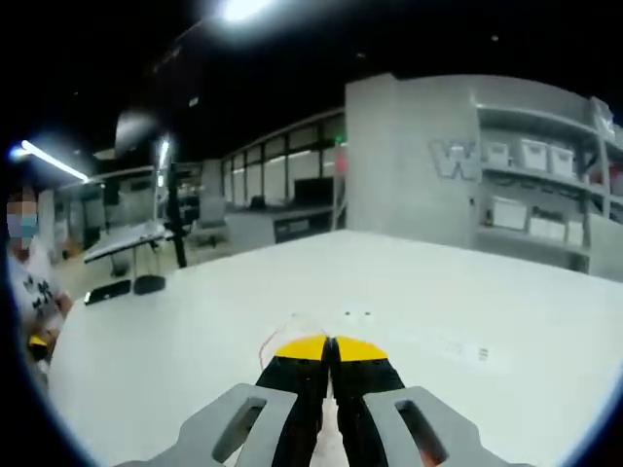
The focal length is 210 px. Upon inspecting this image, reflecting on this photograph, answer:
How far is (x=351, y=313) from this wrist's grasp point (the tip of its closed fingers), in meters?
0.23

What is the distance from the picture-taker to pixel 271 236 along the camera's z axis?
7.006 ft

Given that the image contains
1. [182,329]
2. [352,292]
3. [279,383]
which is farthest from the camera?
[352,292]

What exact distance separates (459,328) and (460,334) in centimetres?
1.7

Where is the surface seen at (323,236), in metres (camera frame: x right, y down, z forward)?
(-0.005, -0.025, 0.946)

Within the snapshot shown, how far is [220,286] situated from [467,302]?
54.9 centimetres

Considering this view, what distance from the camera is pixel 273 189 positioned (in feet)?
14.55

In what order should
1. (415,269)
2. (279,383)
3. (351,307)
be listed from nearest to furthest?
(279,383) < (351,307) < (415,269)

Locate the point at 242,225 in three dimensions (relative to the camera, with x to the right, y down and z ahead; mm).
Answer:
(-1015, -213, 2415)

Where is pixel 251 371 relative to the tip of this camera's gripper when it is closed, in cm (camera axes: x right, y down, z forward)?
(-10.2, 10.5, 8.0)

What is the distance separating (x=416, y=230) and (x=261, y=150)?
154.01 inches

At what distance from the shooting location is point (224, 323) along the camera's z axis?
29.9 centimetres

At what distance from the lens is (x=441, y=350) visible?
0.751 feet

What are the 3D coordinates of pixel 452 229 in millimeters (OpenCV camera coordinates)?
(1524, -158, 2133)

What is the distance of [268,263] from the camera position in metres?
0.60

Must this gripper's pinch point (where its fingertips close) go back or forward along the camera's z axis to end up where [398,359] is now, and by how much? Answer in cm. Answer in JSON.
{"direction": "forward", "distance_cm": 9.9}

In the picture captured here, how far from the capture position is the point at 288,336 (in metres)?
0.28

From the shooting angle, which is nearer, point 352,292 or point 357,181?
point 352,292

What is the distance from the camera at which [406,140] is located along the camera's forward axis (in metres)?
2.24

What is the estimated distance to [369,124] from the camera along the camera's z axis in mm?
2352

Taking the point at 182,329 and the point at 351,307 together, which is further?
the point at 351,307

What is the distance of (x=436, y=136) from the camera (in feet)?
6.57

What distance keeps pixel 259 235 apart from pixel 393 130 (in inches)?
81.08

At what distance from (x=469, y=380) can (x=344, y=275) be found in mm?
380

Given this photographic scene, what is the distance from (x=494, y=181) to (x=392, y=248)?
6.600 ft

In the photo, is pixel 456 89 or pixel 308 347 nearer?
pixel 308 347

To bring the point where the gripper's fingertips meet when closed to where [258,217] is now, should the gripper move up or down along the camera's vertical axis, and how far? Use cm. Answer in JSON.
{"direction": "up", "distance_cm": 33.2}
